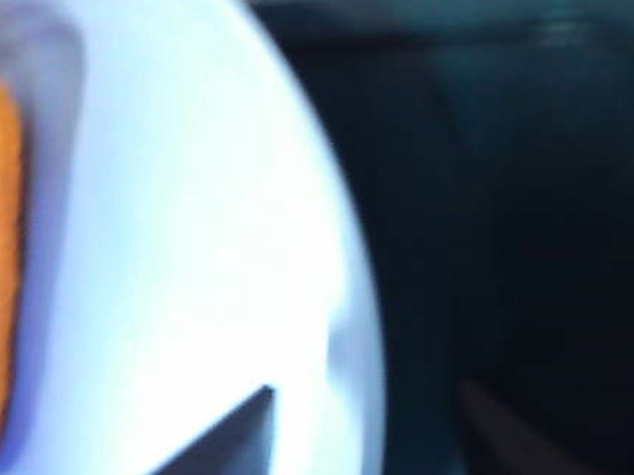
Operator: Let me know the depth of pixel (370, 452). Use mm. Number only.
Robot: 110
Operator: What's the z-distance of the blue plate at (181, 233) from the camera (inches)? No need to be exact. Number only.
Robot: 6
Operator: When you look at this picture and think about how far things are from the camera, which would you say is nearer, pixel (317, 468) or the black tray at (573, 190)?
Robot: black tray at (573, 190)
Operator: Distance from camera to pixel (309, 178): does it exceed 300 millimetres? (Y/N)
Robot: N.
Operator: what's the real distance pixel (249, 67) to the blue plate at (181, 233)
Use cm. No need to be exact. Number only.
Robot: 4
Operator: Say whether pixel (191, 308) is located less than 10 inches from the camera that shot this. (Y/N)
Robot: Y.
